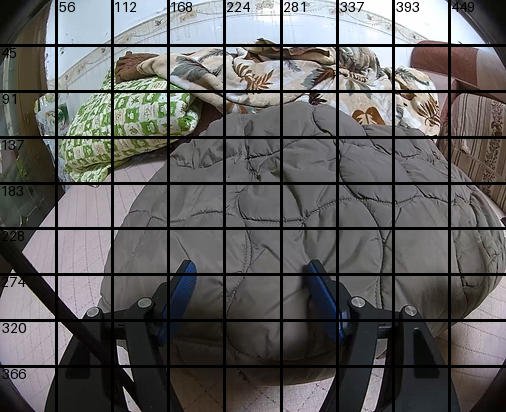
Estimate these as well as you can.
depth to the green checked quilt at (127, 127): 36cm
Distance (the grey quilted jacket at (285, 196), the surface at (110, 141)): 48cm
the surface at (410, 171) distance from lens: 17cm
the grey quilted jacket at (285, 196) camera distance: 15cm
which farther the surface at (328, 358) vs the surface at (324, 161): the surface at (324, 161)
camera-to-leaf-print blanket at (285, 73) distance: 43cm
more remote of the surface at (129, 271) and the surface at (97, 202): the surface at (97, 202)
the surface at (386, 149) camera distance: 20cm
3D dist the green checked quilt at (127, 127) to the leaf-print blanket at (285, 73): 43cm
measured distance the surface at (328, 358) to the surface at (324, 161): 15cm
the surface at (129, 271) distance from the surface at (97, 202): 38cm
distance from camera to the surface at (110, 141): 38cm
